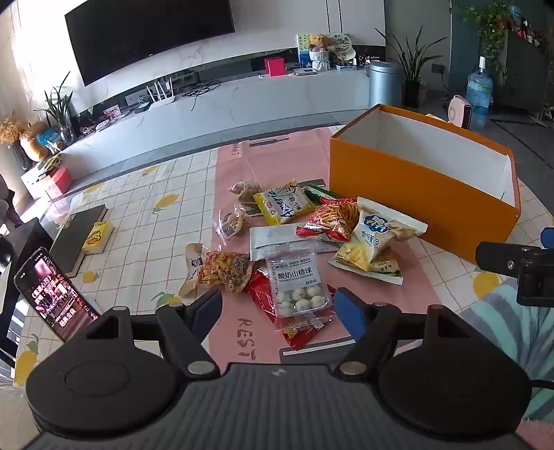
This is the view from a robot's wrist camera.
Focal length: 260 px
Looking at this photo, what's the depth of the dark book near (78, 235), in inches? Round it. Answer in a sentence.
The photo places the dark book near (78, 235) at a depth of 18 inches.

Give me the depth of the yellow packet near (286, 204). Answer in inches. Round it. Answer in a sentence.
The camera sees the yellow packet near (286, 204) at a depth of 16 inches.

The white-and-yellow chip bag near (377, 239) or the red strip-snack bag near (332, 218), farther from camera? Answer in a sentence.
Ranking the white-and-yellow chip bag near (377, 239) and the red strip-snack bag near (332, 218) by depth, the farther comes out as the red strip-snack bag.

Tell me how far into the scene the yellow duck box near (99, 237) sits, measured from the camera. Answer in inches. Round it. Answer in a sentence.
The depth at the yellow duck box near (99, 237) is 17 inches.

Where along the depth axis is the open orange box near (416, 194), counting from the camera, in inches? Round it. Answer in a sentence.
The open orange box near (416, 194) sits 13 inches from the camera.

how far point (282, 42) from the yellow packet near (286, 204)
Answer in inches. Round it. Answer in a sentence.
A straight line from point (282, 42) to the yellow packet near (286, 204) would be 69 inches long.

